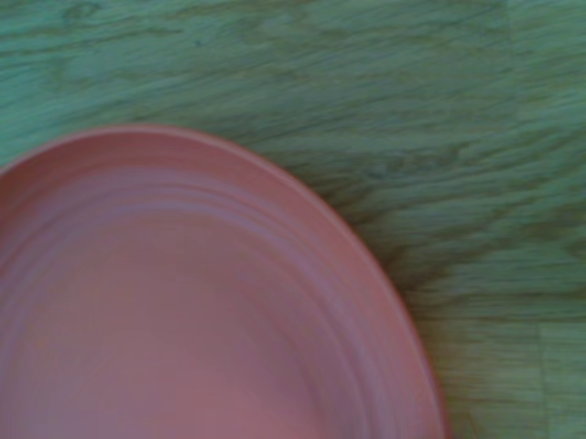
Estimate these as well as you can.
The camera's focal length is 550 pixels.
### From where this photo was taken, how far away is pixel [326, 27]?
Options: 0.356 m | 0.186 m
0.186 m

